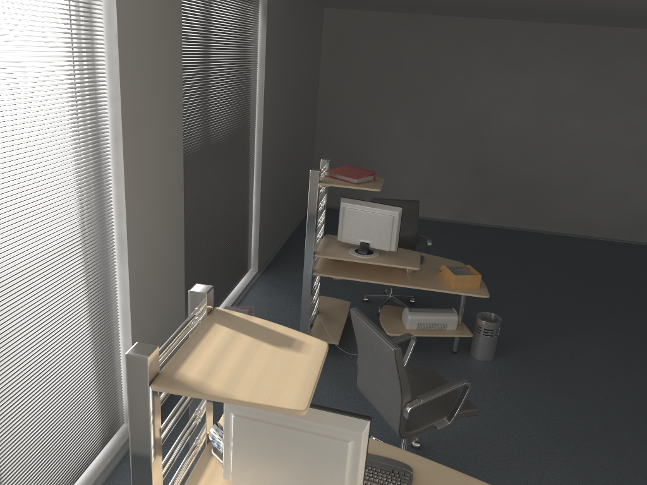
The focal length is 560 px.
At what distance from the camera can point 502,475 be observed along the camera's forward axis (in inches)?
138

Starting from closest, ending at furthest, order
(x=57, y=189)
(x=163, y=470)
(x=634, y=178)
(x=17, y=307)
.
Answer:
(x=163, y=470), (x=17, y=307), (x=57, y=189), (x=634, y=178)

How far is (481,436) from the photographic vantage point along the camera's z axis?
3.86m

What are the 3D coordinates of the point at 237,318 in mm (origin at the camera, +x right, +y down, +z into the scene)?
(-318, 283, 2082)

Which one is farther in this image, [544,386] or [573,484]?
[544,386]

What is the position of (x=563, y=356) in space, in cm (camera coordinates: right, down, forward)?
(214, 102, 500)

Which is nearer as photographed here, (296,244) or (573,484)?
(573,484)

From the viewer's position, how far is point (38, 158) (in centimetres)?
244

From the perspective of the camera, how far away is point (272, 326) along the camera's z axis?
2041 millimetres

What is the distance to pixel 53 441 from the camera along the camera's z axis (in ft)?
9.24

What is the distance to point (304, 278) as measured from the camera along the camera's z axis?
179 inches

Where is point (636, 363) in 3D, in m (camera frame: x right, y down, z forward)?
(2.78, 1.08, 4.98)

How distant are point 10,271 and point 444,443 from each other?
283 centimetres

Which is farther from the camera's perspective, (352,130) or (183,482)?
(352,130)

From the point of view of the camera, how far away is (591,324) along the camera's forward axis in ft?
18.6

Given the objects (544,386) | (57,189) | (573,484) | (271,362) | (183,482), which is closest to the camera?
(271,362)

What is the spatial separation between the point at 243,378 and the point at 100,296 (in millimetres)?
1699

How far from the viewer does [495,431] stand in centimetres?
392

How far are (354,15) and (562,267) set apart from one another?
456cm

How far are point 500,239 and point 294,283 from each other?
3.56 metres

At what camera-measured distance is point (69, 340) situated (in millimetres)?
2855

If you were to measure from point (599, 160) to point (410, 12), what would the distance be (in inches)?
137

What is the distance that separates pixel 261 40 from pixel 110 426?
12.3 ft
